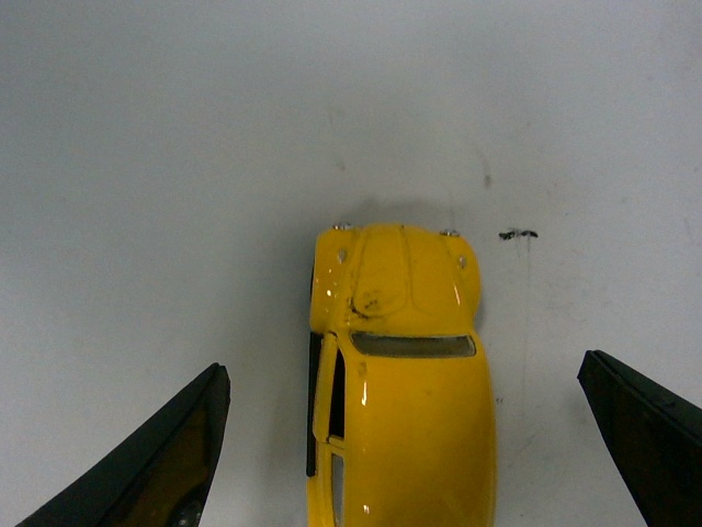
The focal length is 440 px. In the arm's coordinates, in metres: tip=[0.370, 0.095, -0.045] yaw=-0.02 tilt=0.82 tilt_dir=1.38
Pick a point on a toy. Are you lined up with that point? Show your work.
Toy: pixel (400, 374)
Spot straight below the gripper: (385, 366)
Error right in the image ≈ 0.002 m
Error up in the image ≈ -0.002 m
Image right, in the arm's axes = (cos(yaw), sin(yaw)) = (cos(-0.02), sin(-0.02)) = (1.000, -0.020)
Image up, in the arm's axes = (-sin(yaw), cos(yaw)) = (0.020, 1.000)
Move = error right × image right + error up × image up = 0.002 × (1.000, -0.020) + (-0.002) × (0.020, 1.000) = (0.002, -0.002) m
Target = tip + move = (0.370, 0.095) + (0.002, -0.002) = (0.372, 0.093) m
Length of the move = √(0.002² + (-0.002)²) = 0.003 m
Lined up (within 0.02 m)? 0.003 < 0.02, so yes
